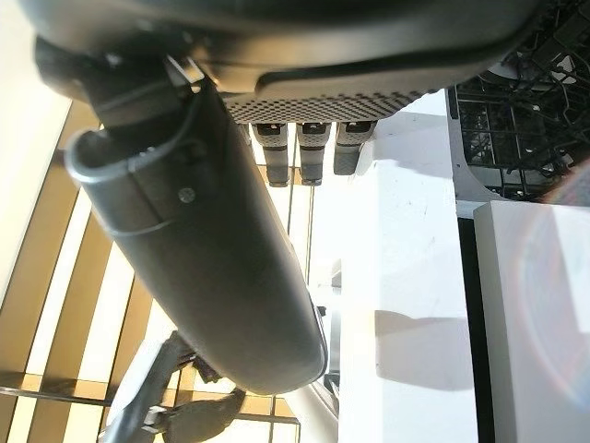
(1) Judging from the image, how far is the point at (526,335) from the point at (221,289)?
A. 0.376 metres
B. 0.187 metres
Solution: B
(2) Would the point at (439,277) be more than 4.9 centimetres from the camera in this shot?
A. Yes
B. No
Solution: A
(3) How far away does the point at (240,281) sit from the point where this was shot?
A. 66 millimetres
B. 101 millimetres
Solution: A
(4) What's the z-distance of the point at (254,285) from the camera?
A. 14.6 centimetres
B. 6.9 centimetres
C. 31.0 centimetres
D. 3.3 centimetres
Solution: B
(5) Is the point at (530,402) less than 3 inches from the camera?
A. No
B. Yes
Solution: A
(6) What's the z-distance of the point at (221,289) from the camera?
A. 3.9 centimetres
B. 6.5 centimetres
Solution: B
